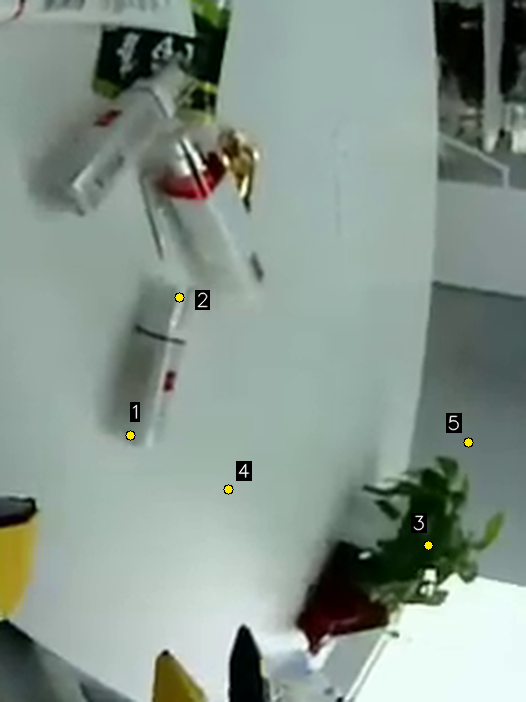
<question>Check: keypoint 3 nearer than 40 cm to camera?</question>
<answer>no</answer>
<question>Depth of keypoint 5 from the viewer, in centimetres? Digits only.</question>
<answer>288.9</answer>
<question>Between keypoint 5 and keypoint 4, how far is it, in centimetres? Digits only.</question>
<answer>271.1</answer>
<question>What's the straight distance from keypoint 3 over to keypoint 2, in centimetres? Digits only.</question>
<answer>88.6</answer>
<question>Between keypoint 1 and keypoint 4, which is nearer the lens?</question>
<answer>keypoint 1</answer>
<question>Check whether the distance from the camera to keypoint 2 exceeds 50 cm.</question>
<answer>no</answer>
